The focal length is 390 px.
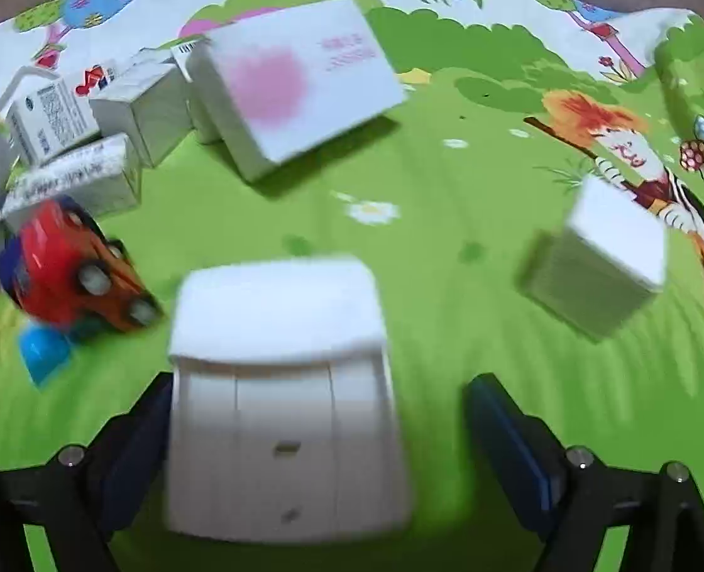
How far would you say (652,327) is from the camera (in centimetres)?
13.5

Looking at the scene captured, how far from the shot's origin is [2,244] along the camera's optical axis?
131 mm

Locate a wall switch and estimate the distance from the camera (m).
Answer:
[280,310], 0.107 m

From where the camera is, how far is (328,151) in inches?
7.27

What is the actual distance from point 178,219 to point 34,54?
1.115 feet

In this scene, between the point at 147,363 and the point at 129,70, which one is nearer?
the point at 147,363

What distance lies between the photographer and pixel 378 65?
0.549 feet

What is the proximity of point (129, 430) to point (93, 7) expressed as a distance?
42.9cm

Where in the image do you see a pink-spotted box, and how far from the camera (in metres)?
[295,90], 0.145 metres

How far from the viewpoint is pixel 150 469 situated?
0.271 feet

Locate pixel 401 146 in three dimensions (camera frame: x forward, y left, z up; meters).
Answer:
(0.191, -0.026, 0.072)

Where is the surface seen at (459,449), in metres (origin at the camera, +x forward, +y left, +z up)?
(0.109, -0.034, -0.051)

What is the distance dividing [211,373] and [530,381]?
10.4cm

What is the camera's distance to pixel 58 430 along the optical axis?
0.328 ft

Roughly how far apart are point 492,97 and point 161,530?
29.6 cm

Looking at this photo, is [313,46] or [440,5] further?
[440,5]

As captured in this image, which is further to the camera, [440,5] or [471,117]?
[440,5]

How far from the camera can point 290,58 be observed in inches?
5.58

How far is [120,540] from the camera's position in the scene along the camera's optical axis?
0.275 ft

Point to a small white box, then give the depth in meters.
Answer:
[603, 260], 0.106 meters
